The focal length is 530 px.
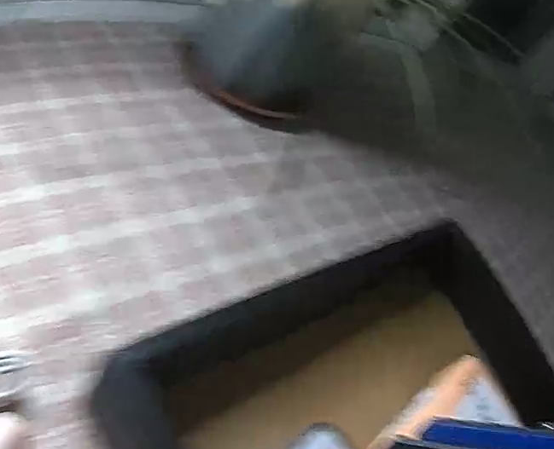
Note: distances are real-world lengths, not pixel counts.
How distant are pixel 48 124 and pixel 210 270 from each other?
0.148 m

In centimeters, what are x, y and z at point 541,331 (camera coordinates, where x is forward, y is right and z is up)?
(50.8, 28.9, -9.6)

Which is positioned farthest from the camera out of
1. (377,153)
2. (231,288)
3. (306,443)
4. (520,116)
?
(520,116)

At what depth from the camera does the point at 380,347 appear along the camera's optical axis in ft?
1.129

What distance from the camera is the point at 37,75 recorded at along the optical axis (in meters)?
0.353

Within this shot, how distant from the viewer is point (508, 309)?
39.1 cm

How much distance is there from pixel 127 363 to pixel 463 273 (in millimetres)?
306

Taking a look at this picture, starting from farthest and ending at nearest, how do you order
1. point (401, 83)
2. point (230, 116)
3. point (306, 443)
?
1. point (401, 83)
2. point (230, 116)
3. point (306, 443)

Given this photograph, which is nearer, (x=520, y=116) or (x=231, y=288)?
(x=231, y=288)

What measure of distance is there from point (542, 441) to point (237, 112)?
1.177 ft

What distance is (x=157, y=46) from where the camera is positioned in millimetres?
456

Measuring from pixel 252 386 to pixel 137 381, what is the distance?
0.303 ft

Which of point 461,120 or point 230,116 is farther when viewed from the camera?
point 461,120

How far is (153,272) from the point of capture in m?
0.289

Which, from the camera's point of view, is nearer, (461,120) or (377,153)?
(377,153)

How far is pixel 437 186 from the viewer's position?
0.559 metres

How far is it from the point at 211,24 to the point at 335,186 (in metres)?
0.171

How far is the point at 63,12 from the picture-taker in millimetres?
429

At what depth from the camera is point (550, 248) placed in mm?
670

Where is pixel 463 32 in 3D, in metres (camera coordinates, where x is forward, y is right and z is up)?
(1.107, 0.435, 0.460)

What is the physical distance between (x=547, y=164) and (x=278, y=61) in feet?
2.498

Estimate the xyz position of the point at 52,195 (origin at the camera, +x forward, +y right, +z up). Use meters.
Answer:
(0.288, -0.129, 0.021)

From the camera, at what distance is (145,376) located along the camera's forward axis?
19.8 centimetres
